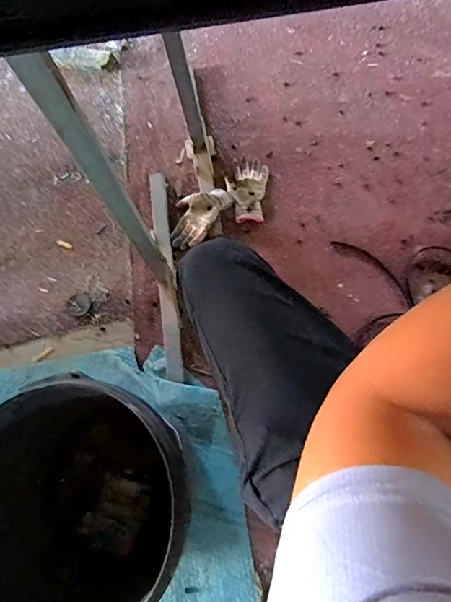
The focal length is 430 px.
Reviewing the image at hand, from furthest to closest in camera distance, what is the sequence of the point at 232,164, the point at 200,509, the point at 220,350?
1. the point at 232,164
2. the point at 200,509
3. the point at 220,350

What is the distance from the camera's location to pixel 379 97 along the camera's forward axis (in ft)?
4.404

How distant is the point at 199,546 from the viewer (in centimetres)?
99.7

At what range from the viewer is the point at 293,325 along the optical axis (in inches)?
20.91

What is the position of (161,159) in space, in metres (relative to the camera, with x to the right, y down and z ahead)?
(-0.188, -0.429, 1.294)

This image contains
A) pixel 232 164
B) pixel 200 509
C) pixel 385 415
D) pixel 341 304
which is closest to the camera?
pixel 385 415

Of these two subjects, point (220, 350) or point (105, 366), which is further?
point (105, 366)

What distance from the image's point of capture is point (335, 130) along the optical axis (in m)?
1.288

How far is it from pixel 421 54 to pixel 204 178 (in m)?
0.847

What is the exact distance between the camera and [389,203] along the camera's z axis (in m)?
1.174

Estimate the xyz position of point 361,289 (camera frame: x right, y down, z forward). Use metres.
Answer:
(0.357, -0.034, 1.115)

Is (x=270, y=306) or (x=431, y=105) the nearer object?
(x=270, y=306)

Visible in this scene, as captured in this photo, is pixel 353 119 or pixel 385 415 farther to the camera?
pixel 353 119

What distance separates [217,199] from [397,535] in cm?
107.3

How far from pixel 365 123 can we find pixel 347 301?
58.4 cm

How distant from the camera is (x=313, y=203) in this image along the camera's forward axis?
47.10 inches

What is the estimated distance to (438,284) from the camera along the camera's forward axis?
3.589ft

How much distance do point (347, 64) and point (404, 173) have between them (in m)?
0.461

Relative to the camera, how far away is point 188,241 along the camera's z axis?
1177 mm

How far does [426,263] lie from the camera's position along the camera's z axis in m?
1.109

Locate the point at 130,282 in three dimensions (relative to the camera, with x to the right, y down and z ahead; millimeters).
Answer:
(-251, -54, 1178)

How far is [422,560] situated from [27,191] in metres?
1.362

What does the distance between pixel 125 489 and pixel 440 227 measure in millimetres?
1018
